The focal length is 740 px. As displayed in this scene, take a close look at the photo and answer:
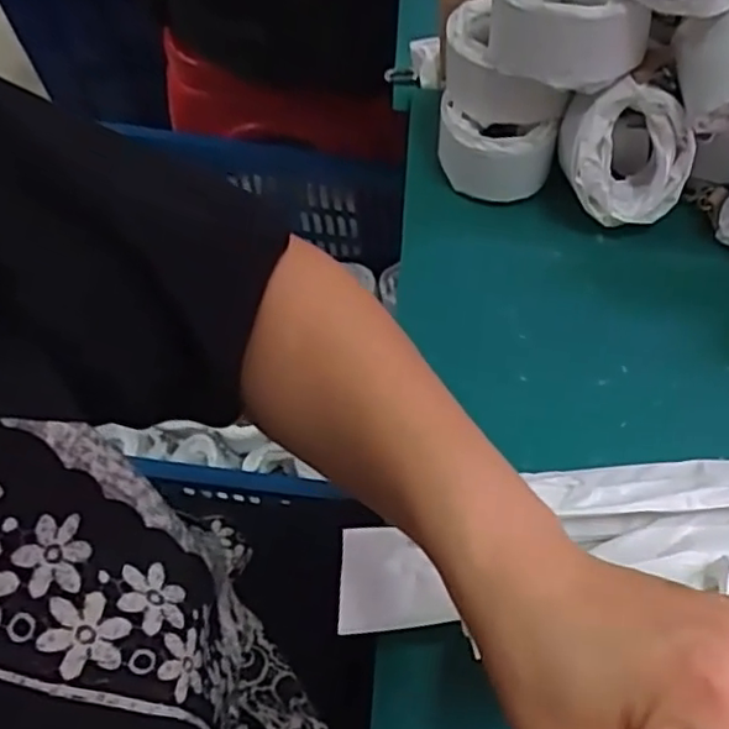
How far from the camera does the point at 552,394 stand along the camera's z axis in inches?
18.16

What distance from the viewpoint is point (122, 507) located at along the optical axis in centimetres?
25.6

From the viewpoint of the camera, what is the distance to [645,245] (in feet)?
1.706

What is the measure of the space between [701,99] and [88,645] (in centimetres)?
43.0

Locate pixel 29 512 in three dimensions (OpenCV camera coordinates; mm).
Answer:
(-88, 41, 224)

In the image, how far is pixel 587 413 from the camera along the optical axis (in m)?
0.452

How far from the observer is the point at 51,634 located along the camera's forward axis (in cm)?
23.4

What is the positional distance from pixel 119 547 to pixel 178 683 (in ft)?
0.165

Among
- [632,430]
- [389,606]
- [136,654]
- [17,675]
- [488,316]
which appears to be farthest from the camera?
[488,316]

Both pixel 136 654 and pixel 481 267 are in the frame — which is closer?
pixel 136 654

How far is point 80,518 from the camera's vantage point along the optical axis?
9.56 inches

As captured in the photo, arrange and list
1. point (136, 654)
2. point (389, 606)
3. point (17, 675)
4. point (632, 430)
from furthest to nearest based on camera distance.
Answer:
point (632, 430)
point (389, 606)
point (136, 654)
point (17, 675)

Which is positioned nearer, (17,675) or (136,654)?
(17,675)

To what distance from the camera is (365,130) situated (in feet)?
3.538

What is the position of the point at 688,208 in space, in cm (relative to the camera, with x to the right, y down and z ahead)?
(24.8, -11.9, 52.5)

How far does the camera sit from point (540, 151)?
1.679ft

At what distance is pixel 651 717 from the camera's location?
178 mm

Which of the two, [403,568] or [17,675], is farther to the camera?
[403,568]

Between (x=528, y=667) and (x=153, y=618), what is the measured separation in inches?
5.01

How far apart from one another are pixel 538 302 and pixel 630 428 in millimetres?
114

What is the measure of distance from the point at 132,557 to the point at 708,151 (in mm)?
466

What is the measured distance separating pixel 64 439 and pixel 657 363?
363 millimetres

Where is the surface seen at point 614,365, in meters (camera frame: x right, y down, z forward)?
(0.167, 0.001, 0.463)
